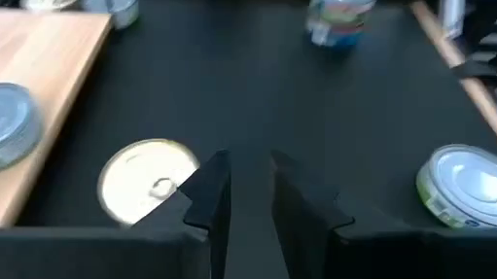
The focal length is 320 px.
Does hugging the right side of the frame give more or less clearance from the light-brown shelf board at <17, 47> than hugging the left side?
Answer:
More
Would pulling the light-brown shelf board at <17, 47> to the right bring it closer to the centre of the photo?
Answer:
Yes
